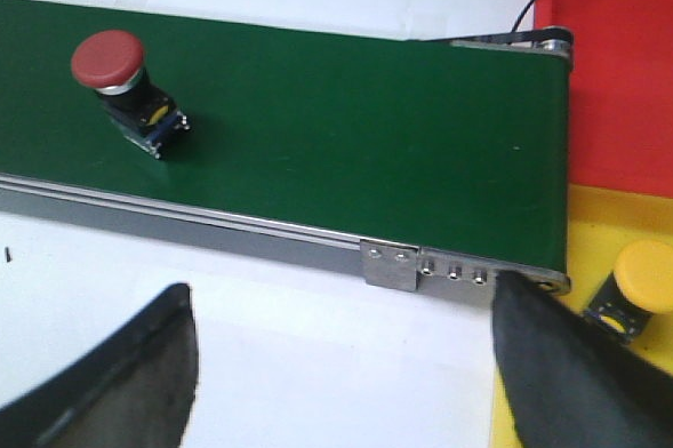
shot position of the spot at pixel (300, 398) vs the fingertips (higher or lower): Lower
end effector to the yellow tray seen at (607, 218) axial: 10 in
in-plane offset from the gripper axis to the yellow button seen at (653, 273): Right: 6 in, down: 3 in
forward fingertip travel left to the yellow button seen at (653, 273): 6 in
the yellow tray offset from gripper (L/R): Right: 7 in
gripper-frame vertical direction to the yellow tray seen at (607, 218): Down
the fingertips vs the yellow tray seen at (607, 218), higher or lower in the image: Lower
